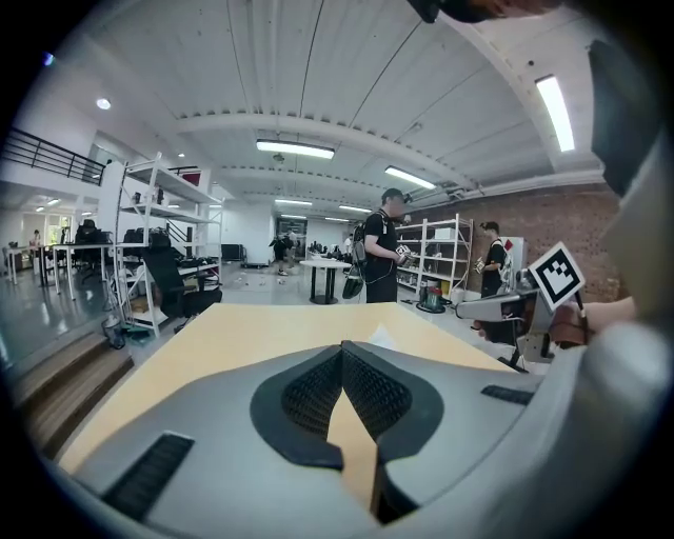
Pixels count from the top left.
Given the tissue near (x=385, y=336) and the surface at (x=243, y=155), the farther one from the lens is the surface at (x=243, y=155).
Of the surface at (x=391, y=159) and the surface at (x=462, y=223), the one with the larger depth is the surface at (x=462, y=223).
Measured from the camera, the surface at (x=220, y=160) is 2.59 meters away.
